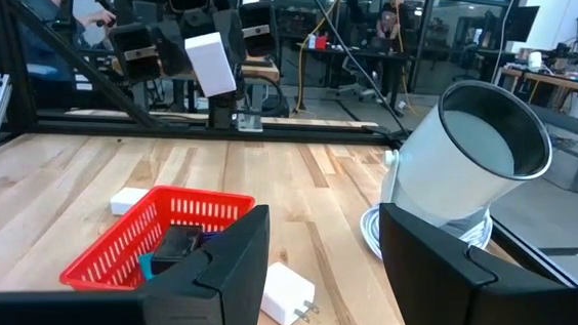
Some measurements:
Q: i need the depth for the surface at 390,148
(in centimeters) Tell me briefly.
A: The estimated depth of the surface at 390,148 from the camera is 73.7 centimeters.
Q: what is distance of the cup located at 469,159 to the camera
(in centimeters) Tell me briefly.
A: Measured from the camera, the cup located at 469,159 is 27.2 centimeters away.
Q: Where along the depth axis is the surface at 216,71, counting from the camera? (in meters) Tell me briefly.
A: Relative to the camera, the surface at 216,71 sits at a depth of 0.332 meters.
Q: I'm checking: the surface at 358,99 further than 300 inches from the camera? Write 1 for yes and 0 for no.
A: 0
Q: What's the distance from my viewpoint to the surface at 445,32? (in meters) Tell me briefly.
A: From the viewpoint of this photo, the surface at 445,32 is 4.219 meters away.
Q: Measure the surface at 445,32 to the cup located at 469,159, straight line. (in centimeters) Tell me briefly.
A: distance from the surface at 445,32 to the cup located at 469,159 is roughly 467.3 centimeters
